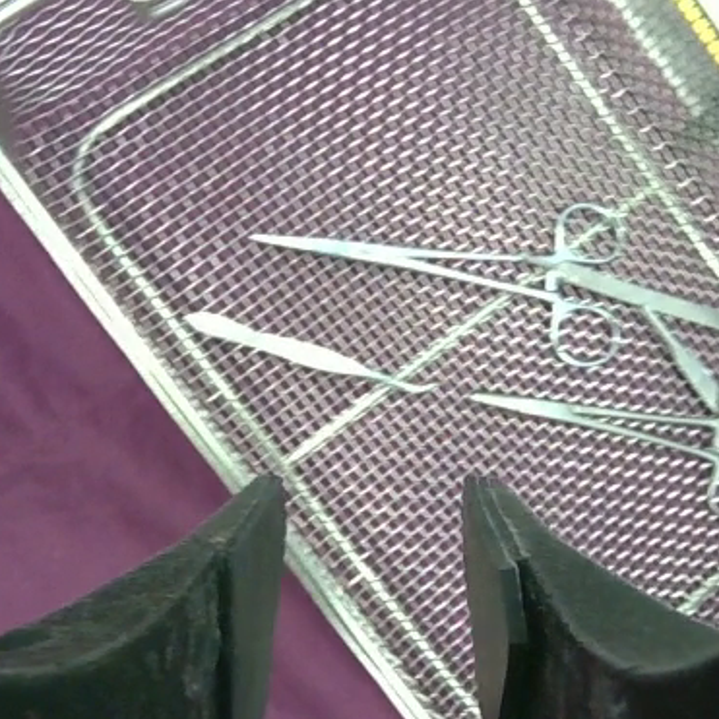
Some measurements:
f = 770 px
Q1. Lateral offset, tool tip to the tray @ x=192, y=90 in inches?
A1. 3.0 in left.

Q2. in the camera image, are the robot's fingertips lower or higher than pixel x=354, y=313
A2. Lower.

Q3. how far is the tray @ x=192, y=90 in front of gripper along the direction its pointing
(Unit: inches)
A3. Around 8.3 in.

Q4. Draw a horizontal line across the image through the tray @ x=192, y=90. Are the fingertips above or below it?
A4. Below.

